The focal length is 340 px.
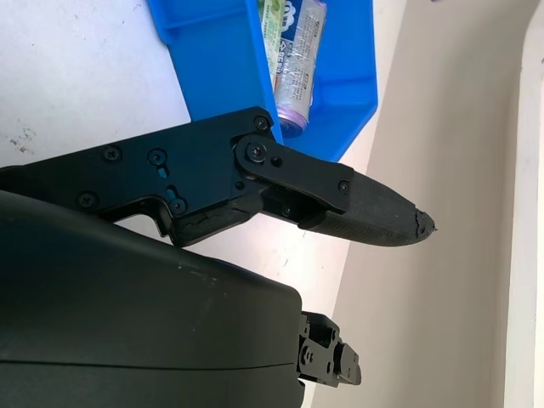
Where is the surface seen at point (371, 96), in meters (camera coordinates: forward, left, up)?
(0.389, -0.107, 0.127)

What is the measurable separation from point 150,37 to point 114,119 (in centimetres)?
6.1

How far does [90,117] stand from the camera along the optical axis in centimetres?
19.2

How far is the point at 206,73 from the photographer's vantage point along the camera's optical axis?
0.740 feet

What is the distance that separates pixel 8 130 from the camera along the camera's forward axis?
0.159 metres

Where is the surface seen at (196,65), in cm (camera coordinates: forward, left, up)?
(22.5, 5.6, 9.5)

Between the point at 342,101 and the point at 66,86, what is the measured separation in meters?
0.304

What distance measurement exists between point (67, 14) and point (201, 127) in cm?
15.8

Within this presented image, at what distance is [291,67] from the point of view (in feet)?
1.001

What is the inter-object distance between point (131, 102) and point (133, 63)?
0.024 metres

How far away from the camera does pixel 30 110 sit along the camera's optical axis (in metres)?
0.166

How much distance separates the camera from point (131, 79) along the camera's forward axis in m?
0.211

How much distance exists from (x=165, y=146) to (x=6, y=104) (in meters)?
0.139

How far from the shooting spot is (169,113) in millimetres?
240

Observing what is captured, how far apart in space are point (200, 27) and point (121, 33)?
4.7cm

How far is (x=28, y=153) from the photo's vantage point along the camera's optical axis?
0.168 metres

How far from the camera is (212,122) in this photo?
0.079 metres

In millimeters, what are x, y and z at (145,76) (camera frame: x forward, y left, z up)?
(220, 88, 85)
